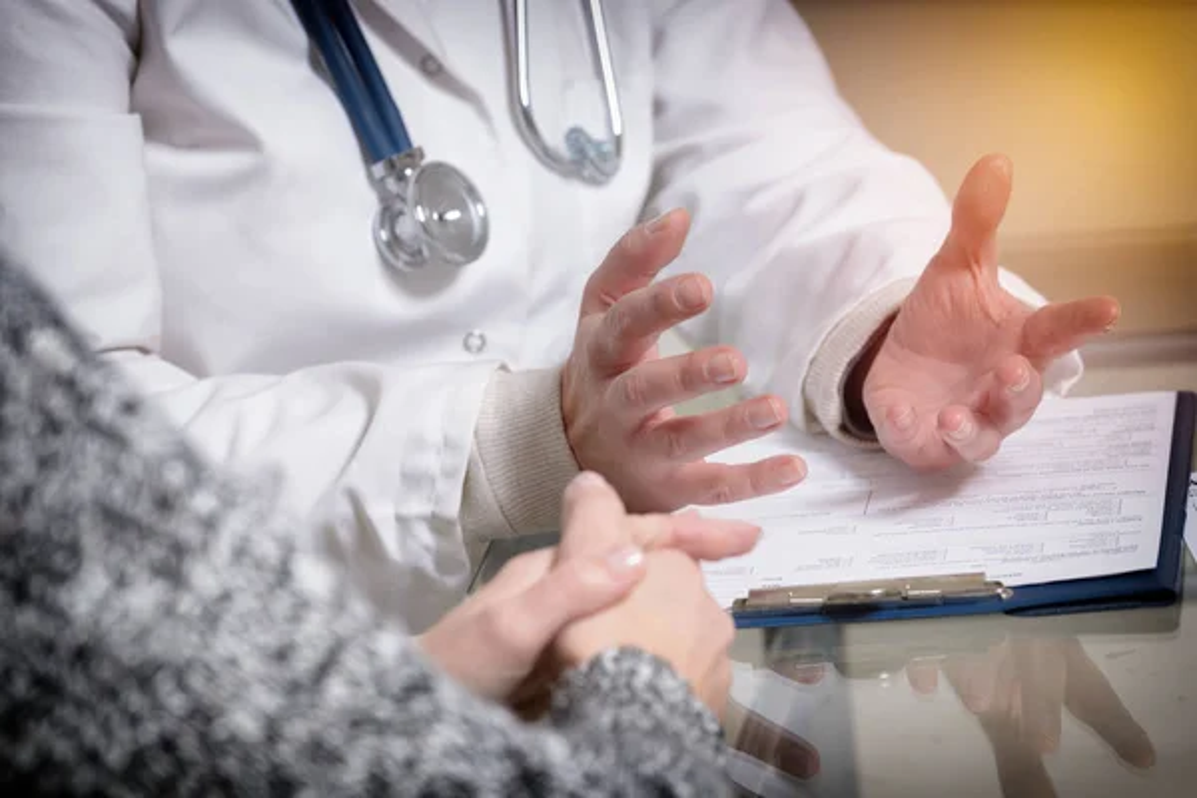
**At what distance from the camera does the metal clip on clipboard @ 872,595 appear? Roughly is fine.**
0.81 m.

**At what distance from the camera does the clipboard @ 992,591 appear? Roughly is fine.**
0.81 m.

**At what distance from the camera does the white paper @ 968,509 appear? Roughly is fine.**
0.90 m.

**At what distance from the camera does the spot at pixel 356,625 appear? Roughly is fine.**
0.59 m.

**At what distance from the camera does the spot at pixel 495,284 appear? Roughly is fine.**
1.07 m.

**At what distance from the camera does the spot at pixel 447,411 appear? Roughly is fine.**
0.93 m.

